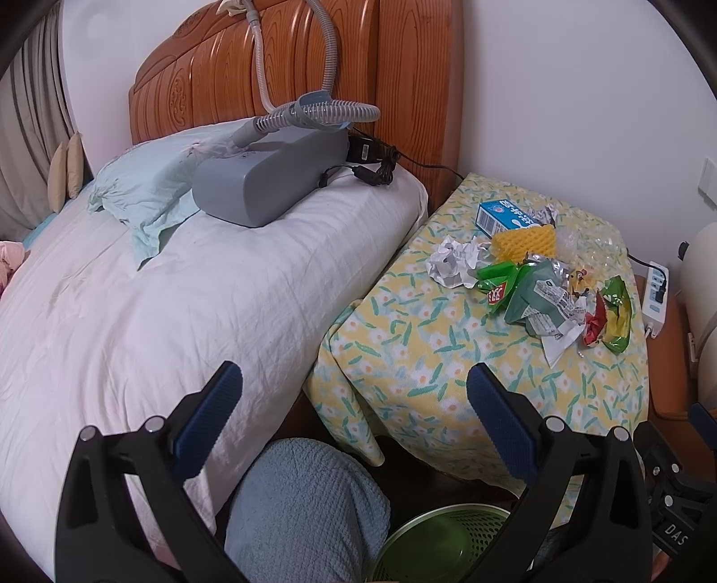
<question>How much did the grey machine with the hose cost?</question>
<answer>I can't tell its price from the photo.</answer>
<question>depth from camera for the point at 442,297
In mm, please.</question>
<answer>303 mm.</answer>
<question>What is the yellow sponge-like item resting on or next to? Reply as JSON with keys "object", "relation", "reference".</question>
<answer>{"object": "yellow sponge-like item", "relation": "next to", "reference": "blue and white box"}</answer>
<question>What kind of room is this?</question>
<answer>A bedroom</answer>
